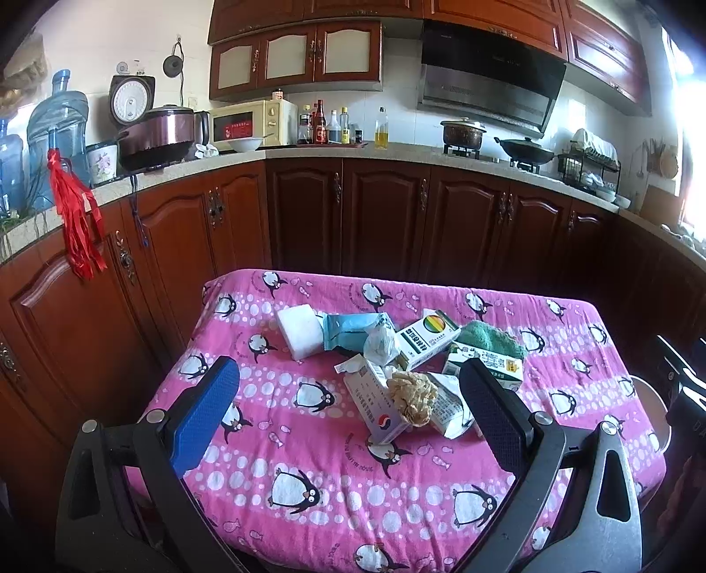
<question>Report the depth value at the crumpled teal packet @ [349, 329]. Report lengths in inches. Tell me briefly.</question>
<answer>Measured from the camera, the crumpled teal packet @ [349, 329] is 15.5in away.</answer>
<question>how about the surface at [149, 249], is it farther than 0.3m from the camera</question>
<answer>yes</answer>
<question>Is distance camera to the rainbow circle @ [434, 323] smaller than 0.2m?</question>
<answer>no</answer>
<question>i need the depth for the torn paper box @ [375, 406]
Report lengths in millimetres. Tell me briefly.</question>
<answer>Measured from the camera, the torn paper box @ [375, 406] is 299mm away.</answer>
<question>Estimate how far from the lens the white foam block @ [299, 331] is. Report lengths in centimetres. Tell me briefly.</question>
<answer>Seen from the camera, the white foam block @ [299, 331] lies at a depth of 40.5cm.</answer>
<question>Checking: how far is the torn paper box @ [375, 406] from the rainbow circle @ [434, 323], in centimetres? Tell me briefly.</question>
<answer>As the crow flies, the torn paper box @ [375, 406] to the rainbow circle @ [434, 323] is 15.9cm.</answer>
